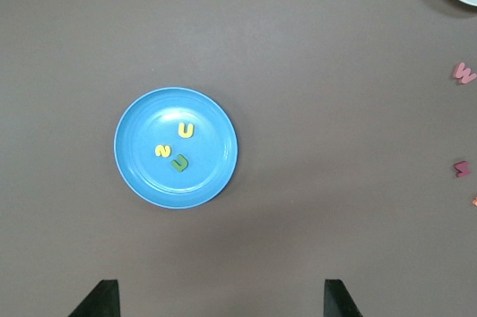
The sideways and vertical offset from the gripper's axis to the blue plate at (140, 169) is 0.164 m to the left and 0.004 m up.
